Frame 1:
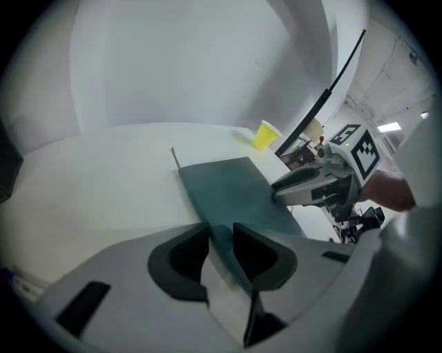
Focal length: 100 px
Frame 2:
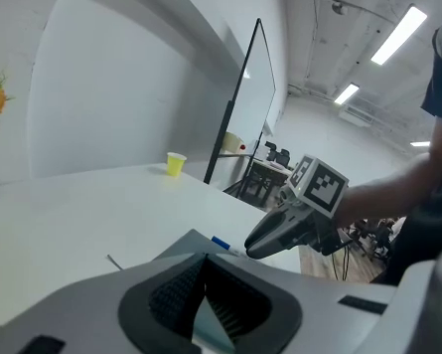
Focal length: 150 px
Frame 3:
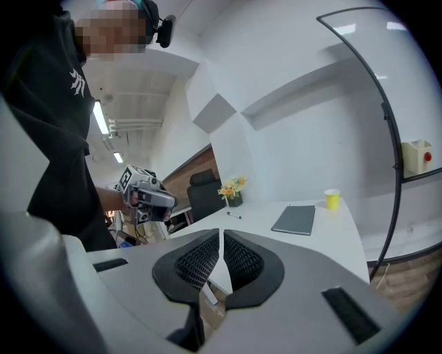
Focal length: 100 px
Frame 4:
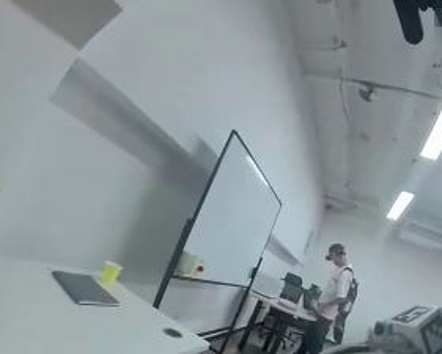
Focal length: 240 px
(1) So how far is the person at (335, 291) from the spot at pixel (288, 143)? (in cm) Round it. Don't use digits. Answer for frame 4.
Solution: One hundred seventy-two centimetres
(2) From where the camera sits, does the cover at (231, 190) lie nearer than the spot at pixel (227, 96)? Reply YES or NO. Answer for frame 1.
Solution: YES
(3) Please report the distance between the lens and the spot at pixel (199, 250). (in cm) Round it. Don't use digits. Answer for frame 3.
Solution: Seven centimetres
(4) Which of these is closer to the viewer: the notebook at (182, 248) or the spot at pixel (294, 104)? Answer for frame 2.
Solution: The notebook at (182, 248)
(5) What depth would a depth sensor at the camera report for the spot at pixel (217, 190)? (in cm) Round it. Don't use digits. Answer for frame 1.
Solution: Fourteen centimetres
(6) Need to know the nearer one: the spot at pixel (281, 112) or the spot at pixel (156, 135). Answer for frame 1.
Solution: The spot at pixel (156, 135)
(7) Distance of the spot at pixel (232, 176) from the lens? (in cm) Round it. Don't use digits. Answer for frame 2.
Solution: Two hundred sixty-six centimetres
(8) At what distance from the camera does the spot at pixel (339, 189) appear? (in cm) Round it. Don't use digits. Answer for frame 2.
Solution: Nineteen centimetres
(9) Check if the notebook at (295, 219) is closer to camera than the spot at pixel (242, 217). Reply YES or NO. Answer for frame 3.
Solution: YES
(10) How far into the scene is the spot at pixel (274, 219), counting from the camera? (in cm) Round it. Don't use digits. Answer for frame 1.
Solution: Fourteen centimetres
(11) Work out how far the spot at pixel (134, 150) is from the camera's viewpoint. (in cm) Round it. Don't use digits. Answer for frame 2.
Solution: Sixty-seven centimetres
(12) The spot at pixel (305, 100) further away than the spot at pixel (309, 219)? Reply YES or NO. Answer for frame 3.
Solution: YES
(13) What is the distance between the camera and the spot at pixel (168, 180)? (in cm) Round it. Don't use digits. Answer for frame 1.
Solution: Fourteen centimetres
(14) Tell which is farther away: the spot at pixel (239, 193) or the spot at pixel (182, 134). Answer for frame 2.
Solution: The spot at pixel (239, 193)
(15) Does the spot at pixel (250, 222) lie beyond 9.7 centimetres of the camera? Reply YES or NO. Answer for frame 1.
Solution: YES
